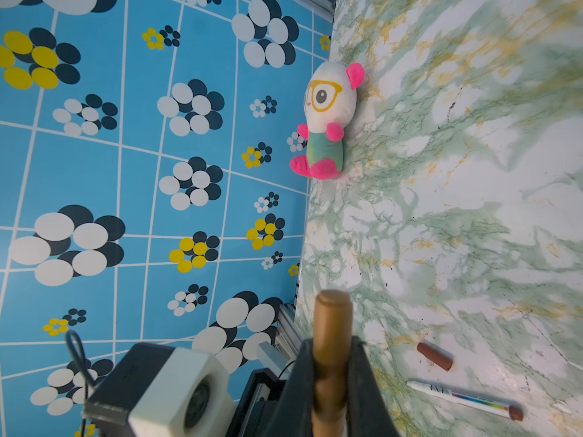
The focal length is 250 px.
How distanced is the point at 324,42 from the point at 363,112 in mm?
300

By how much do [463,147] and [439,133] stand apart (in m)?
0.04

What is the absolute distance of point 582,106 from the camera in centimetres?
16.3

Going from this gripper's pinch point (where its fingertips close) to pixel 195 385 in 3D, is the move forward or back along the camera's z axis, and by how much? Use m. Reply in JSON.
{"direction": "forward", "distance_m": 0.021}

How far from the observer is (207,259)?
59.2cm

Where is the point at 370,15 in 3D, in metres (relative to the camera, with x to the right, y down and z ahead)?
(0.139, -0.334, 0.404)

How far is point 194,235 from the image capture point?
22.40 inches

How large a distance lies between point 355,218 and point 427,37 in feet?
0.88

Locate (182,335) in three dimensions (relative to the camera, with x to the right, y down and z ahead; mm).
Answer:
(-243, 253, 610)

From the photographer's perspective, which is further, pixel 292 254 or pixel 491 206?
pixel 292 254

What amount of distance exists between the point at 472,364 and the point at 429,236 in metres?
0.14

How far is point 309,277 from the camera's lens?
556 mm

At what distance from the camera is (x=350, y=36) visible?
1.479 ft

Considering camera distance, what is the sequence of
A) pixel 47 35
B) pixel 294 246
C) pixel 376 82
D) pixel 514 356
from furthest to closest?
pixel 294 246, pixel 47 35, pixel 376 82, pixel 514 356

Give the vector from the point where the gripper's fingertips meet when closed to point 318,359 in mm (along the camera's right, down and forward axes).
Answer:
(-4, -7, -18)

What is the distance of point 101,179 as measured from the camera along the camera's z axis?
48.7 centimetres

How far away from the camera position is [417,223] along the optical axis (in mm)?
303

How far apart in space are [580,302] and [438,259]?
12.4 centimetres

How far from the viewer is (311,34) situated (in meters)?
0.57

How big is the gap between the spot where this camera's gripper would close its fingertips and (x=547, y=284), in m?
0.23

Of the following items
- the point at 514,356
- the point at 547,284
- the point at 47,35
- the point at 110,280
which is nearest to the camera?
the point at 547,284

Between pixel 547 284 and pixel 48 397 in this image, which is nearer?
pixel 547 284

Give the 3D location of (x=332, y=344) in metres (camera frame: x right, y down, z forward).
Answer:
(0.013, 0.036, 0.074)

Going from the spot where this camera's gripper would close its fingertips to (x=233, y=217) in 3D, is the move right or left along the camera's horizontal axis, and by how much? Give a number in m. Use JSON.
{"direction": "left", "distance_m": 0.140}

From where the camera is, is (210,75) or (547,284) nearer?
(547,284)

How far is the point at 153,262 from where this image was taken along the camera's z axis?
550 mm

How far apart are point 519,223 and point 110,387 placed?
1.014 ft
